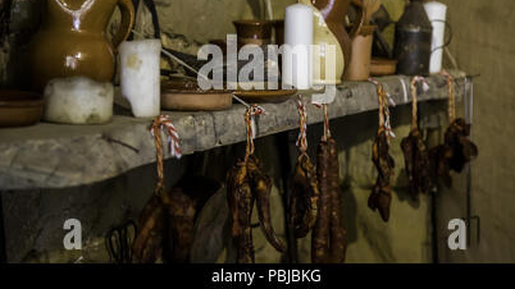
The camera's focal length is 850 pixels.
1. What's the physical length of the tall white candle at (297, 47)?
Approx. 0.6 ft.
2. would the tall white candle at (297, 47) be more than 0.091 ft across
Yes.
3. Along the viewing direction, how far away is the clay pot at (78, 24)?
Approx. 5.2 ft.
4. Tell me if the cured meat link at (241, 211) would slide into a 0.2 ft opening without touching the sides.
Yes.
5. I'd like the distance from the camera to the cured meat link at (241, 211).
Approx. 5.5 ft.
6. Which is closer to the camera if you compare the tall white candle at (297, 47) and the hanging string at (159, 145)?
The hanging string.
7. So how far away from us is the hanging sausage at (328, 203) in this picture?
Approx. 6.0 ft.
